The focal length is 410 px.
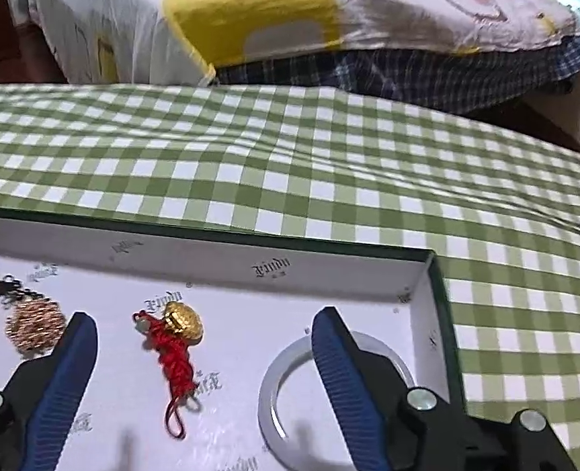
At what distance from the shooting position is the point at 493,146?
14.40 inches

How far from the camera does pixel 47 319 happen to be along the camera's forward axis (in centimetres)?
16.9

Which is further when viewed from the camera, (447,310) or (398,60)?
(398,60)

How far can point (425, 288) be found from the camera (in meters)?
0.19

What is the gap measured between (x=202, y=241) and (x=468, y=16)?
70.3 centimetres

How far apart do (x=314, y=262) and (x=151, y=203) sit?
0.11 metres

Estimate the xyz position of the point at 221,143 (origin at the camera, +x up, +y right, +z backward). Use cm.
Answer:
(6.4, -4.6, -27.8)

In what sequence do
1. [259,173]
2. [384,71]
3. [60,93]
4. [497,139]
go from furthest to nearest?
[384,71]
[497,139]
[60,93]
[259,173]

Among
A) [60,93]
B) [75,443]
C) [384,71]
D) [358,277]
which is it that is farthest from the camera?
[384,71]

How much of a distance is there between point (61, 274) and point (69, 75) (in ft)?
3.18

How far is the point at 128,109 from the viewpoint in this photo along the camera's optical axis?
0.33 m

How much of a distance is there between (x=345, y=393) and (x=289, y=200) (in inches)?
6.45

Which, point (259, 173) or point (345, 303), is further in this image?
point (259, 173)

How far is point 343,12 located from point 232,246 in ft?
1.27

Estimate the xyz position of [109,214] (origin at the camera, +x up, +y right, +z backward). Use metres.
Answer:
(0.012, -0.108, -0.232)

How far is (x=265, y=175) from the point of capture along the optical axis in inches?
9.90

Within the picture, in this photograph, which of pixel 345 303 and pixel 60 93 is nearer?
pixel 345 303

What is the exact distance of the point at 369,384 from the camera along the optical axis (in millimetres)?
84

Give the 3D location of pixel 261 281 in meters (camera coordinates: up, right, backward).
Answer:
(-0.023, -0.014, -0.204)

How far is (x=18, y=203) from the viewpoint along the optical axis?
0.23m

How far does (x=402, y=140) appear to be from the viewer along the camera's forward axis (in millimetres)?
353

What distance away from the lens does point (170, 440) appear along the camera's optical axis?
0.488 feet

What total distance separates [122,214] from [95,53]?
48.8 centimetres
